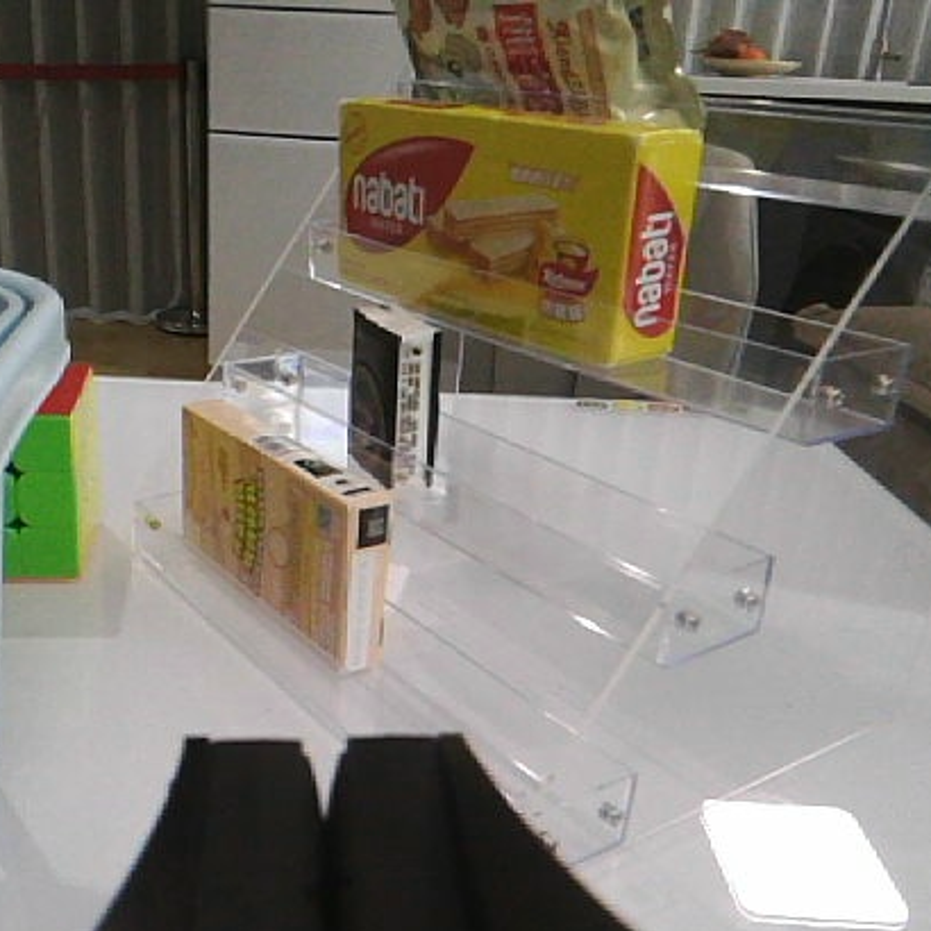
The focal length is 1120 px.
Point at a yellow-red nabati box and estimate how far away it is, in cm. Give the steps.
Pixel: (534, 228)
Edge pixels: (500, 336), (523, 113)
Size in the image = sqrt((523 - 500)**2 + (336 - 113)**2) = 224 px
Actual size ~ 9.3 cm
Depth = focal length * actual size / size in the image = 1120 * 9.3 / 224 = 46.5 cm
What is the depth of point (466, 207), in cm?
49.9
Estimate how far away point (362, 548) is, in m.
0.47
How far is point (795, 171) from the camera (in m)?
0.43
